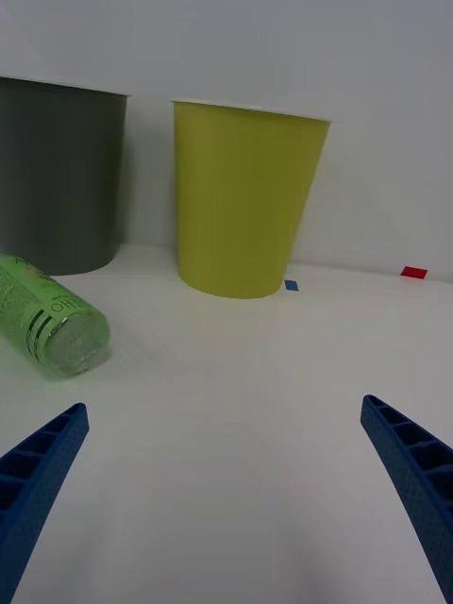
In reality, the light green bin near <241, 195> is 0.16 m wide.
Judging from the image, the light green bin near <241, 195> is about 0.23 m long.
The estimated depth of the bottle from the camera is 0.29 m.
